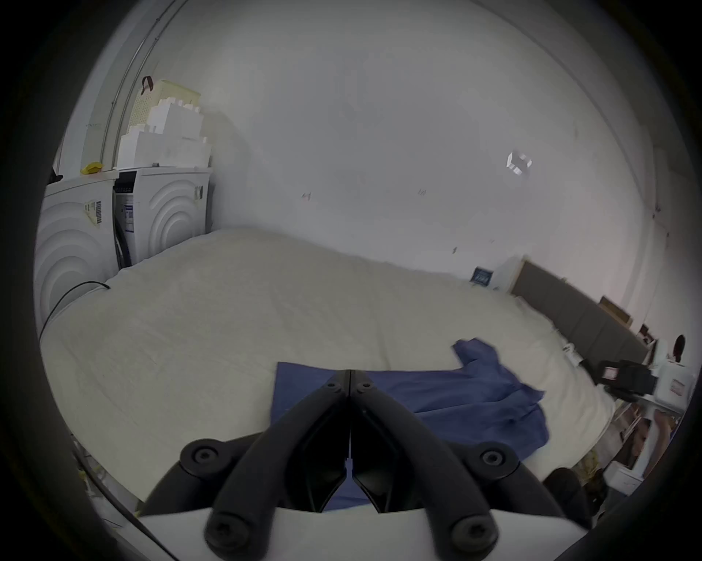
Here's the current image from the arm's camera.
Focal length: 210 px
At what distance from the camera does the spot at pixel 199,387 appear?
The depth is 256 mm.
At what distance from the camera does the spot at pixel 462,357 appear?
The depth is 505 mm.
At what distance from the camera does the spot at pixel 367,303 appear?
The depth is 663 mm.
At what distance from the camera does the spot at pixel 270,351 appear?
The depth is 383 mm.
